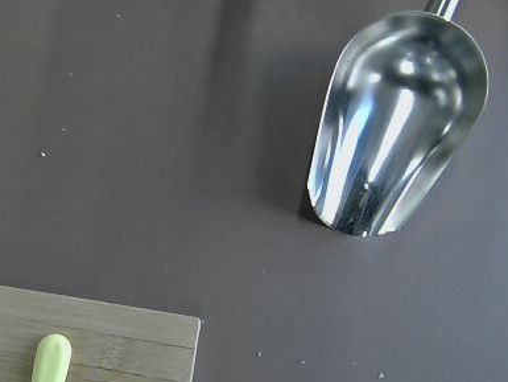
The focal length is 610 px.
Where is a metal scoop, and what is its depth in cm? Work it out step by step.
Position in the image: (407, 95)
Edges: (354, 38), (475, 119)
Size in the image = sqrt((475 - 354)^2 + (119 - 38)^2) = 146 px
True size ≈ 9.5 cm
Depth = focal length * true size / size in the image = 610 * 9.5 / 146 = 39.7 cm
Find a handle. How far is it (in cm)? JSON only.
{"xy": [445, 0], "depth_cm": 39.7}
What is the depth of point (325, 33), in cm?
44.7
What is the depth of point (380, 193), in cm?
40.6
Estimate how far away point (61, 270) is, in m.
0.425
